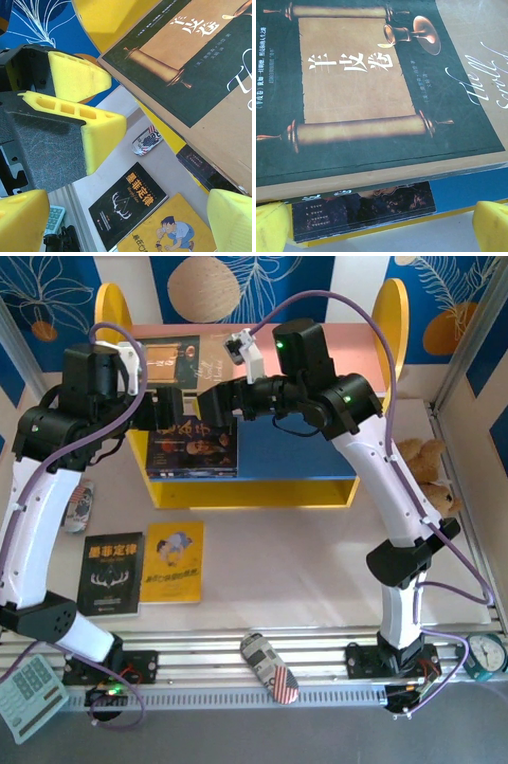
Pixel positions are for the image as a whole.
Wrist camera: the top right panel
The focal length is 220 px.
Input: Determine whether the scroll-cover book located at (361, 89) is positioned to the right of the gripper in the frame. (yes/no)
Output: no
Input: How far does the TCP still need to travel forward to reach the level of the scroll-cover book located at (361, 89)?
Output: Only counting the approach direction, the scroll-cover book located at (361, 89) is forward of the fingertip plane by 4.8 centimetres.
